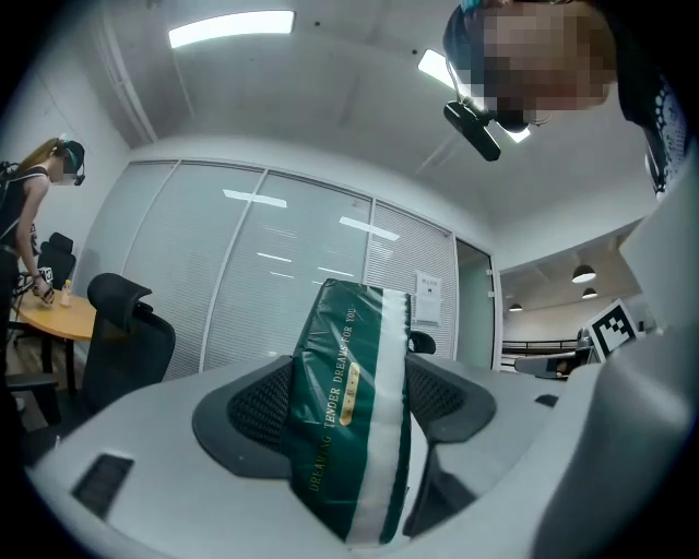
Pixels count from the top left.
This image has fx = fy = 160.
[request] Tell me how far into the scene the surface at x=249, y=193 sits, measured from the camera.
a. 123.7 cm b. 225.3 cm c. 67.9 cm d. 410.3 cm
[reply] a
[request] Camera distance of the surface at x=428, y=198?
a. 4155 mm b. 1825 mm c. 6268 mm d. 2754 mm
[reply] b
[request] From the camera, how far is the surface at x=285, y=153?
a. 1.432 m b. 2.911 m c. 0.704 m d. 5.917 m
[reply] a
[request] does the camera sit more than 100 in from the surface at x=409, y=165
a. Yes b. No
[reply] b
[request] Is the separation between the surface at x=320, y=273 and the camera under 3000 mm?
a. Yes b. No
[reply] a
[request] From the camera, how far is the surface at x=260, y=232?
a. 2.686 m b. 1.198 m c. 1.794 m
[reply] b
